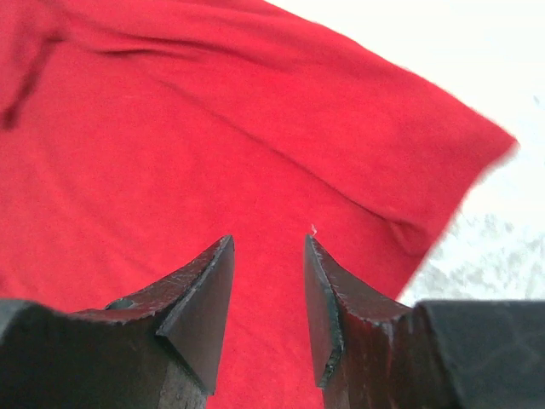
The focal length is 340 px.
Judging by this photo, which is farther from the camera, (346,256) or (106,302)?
(106,302)

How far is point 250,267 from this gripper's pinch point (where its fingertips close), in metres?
0.156

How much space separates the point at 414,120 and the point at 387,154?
3.4 cm

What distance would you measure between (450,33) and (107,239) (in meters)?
0.345

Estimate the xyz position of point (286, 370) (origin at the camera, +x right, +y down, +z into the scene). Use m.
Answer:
(0.007, 0.153, 0.304)

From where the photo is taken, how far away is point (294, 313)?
0.298 m

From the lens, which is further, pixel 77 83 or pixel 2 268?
pixel 2 268

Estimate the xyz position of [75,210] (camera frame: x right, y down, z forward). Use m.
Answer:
(-0.191, 0.007, 0.312)

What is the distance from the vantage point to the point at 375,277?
287 millimetres

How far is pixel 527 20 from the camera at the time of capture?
0.259 meters

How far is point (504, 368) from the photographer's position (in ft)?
0.098

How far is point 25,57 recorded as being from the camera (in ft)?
0.980

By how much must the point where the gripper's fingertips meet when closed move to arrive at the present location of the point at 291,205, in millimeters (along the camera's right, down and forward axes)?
(16, -16, 140)

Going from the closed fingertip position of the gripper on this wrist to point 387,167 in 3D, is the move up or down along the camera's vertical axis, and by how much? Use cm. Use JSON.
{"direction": "up", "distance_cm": 4.7}

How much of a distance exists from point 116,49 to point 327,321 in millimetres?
303

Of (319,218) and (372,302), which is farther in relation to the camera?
(319,218)

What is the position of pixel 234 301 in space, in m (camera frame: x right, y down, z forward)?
(-0.040, 0.089, 0.303)

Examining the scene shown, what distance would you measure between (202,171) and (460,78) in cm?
22.8

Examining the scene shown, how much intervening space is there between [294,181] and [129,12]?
0.659ft

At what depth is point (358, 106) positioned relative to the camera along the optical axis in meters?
0.269

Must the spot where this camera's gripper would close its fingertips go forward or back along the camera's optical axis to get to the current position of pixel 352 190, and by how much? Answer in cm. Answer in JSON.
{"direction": "forward", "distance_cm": 12.5}

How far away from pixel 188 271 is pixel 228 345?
0.233m

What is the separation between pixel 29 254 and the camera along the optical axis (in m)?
0.321

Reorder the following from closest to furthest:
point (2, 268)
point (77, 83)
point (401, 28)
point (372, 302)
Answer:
1. point (372, 302)
2. point (401, 28)
3. point (77, 83)
4. point (2, 268)

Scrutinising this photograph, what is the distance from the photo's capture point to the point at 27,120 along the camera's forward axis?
1.007ft

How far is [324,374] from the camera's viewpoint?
0.273 feet

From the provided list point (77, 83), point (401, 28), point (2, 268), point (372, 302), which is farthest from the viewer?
point (2, 268)
